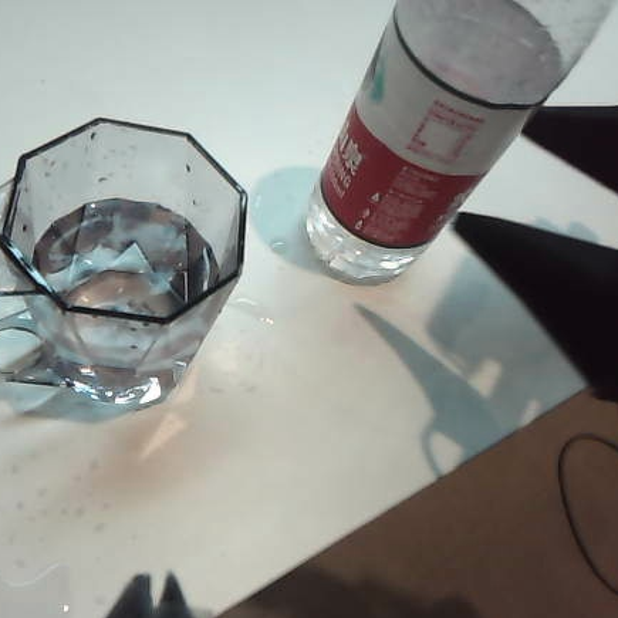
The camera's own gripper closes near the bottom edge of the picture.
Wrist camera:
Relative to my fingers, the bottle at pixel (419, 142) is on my right.
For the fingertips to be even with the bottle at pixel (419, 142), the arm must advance 0.189 m.
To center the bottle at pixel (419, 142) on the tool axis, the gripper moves 0.084 m right and 0.026 m up.
